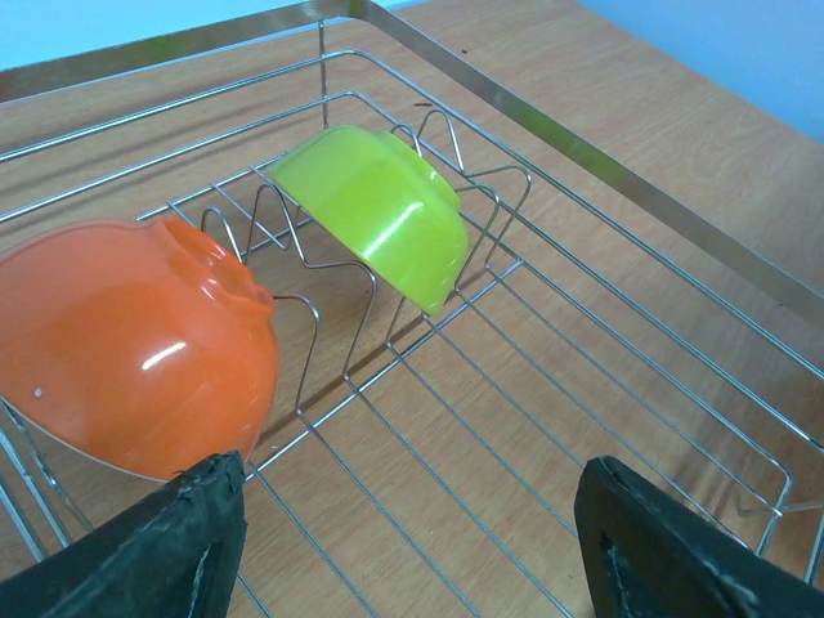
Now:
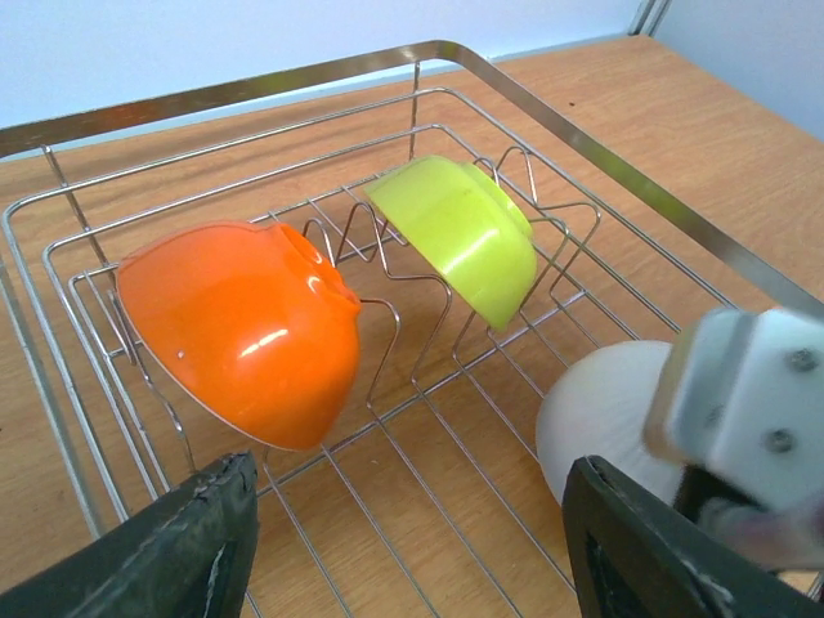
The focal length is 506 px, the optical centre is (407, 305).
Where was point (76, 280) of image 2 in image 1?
out of view
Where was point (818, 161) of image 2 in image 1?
[702, 95]
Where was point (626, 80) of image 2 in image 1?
[519, 24]
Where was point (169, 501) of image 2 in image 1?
on the gripper
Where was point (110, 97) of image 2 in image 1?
out of view
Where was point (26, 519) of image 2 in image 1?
out of view
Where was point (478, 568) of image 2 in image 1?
[398, 539]
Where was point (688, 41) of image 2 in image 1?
out of view
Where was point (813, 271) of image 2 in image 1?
[705, 200]
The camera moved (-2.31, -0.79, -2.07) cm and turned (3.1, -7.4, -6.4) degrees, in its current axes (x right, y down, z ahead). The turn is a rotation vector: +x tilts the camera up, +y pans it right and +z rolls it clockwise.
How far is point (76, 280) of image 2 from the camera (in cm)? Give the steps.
In image 1: out of view, so can't triangulate
Estimated depth ≈ 32.0 cm
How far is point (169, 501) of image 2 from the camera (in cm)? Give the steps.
In image 1: it moves with the camera, so can't triangulate
Estimated depth ≈ 7.0 cm
